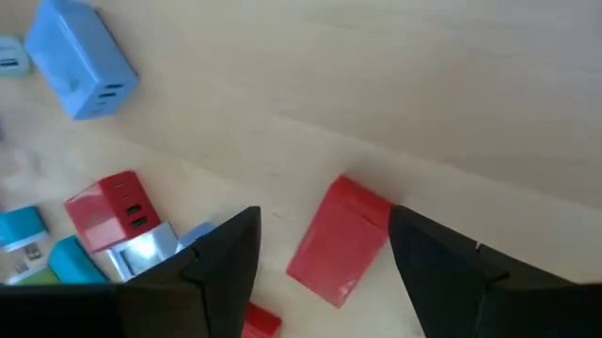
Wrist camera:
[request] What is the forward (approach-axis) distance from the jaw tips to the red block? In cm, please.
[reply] 3.0
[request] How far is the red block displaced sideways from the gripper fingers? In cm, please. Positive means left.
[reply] -0.9
